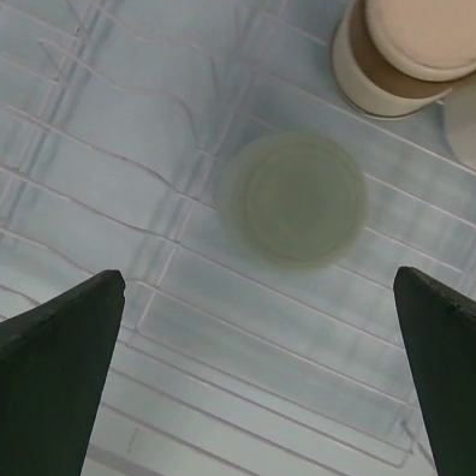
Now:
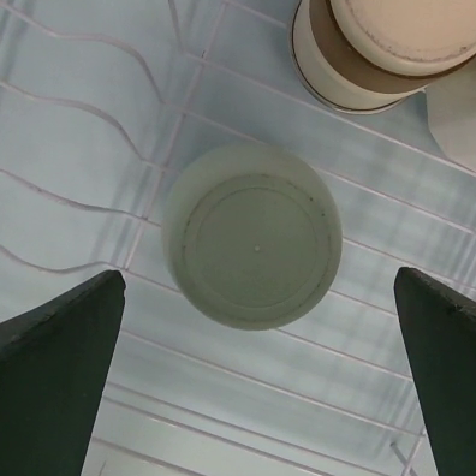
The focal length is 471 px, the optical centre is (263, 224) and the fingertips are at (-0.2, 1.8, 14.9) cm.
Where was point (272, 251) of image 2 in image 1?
[313, 204]
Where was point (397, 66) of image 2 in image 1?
[419, 72]
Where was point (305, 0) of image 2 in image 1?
[344, 21]
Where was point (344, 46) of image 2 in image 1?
[376, 55]
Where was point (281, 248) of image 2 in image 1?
[320, 202]
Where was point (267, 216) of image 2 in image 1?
[311, 178]
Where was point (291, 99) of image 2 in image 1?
[327, 104]
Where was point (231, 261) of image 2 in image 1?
[281, 210]
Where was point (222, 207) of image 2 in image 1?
[277, 167]
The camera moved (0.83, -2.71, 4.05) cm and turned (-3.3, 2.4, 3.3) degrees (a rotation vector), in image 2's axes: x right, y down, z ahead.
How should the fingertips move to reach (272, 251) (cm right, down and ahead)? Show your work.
Same point in image 1: (313, 204)
Lens distortion: small
With the camera's turn undone = (313, 204) rotated by (3.3, -2.4, -3.3) degrees = (291, 175)
Disparity in y = 175 - 251 = -76 px
Pixels from centre = 175 - 224 = -49 px
Depth = (focal length * move down - pixels from centre * move ahead) / disparity = (471 * (-2.71) - (-49) * 4.05) / (-76) = (-1276.41 - (-198.45)) / (-76) = -1077.96 / (-76) = 14.2 cm
Right of the camera = (x - centre x) * depth / focal length = (272 - 263) * 14.2 / 471 = 0.3 cm
Down from the camera = (y - centre y) * depth / focal length = (251 - 224) * 14.2 / 471 = 0.8 cm
From the fingertips = (right, down, depth) - fingertips = (0.3, 0.8, 14.2) - (-0.2, 1.8, 14.9) = (0.5, -1.0, -0.7) cm
If I closed now, would that point be between the fingertips? maybe
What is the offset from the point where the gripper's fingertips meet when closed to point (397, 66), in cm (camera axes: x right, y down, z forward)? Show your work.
Same point in image 1: (419, 72)
Lens distortion: small
With the camera's turn undone = (419, 72) rotated by (3.3, -2.4, -3.3) degrees = (391, 35)
Disparity in y = 35 - 66 = -31 px
Pixels from centre = 35 - 224 = -189 px
Depth = (focal length * move down - pixels from centre * move ahead) / disparity = (471 * (-2.71) - (-189) * 4.05) / (-31) = (-1276.41 - (-765.45)) / (-31) = -510.96 / (-31) = 16.5 cm
Right of the camera = (x - centre x) * depth / focal length = (397 - 263) * 16.5 / 471 = 4.7 cm
Down from the camera = (y - centre y) * depth / focal length = (66 - 224) * 16.5 / 471 = -5.5 cm
From the fingertips = (right, down, depth) - fingertips = (4.7, -5.5, 16.5) - (-0.2, 1.8, 14.9) = (4.9, -7.3, 1.6) cm
If I closed now, would that point be between the fingertips? no
